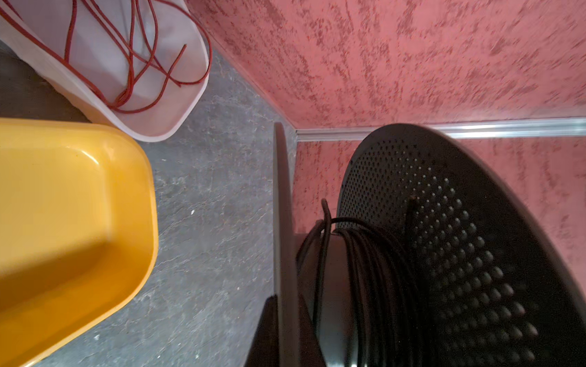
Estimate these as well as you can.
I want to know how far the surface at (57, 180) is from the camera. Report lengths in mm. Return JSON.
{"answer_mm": 215}
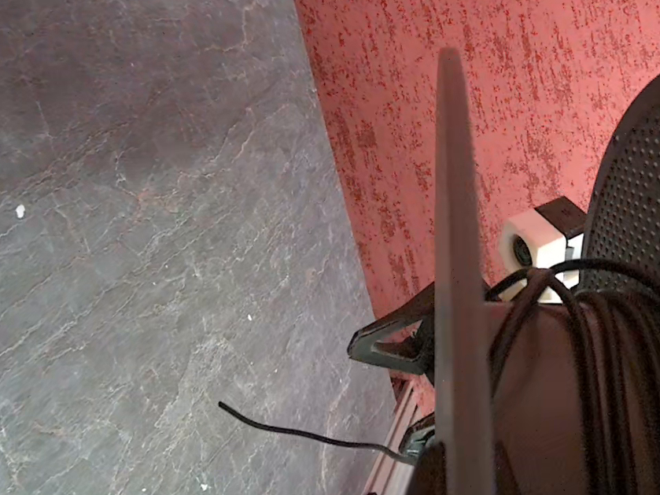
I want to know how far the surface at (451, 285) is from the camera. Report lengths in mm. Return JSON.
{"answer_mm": 81}
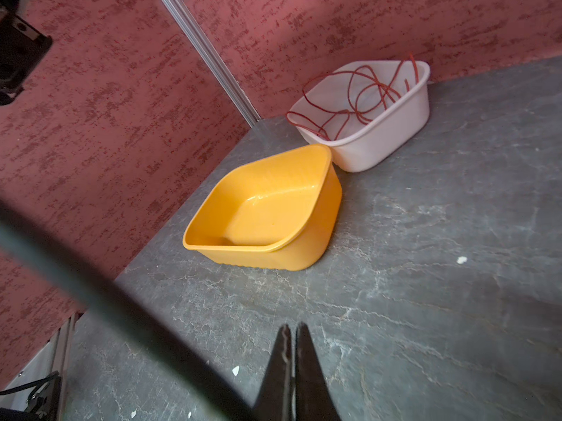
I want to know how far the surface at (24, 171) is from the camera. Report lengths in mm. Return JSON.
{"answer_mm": 544}
